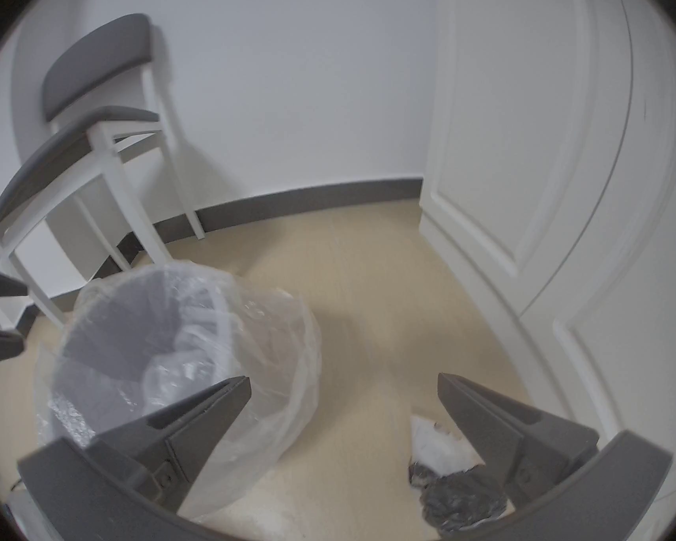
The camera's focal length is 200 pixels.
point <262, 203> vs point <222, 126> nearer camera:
point <222, 126>
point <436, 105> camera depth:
14.3 in
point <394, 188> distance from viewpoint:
28.6 in
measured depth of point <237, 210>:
25.9 in
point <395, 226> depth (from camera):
25.2 in
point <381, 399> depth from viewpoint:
11.3 in
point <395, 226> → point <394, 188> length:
7.5 in
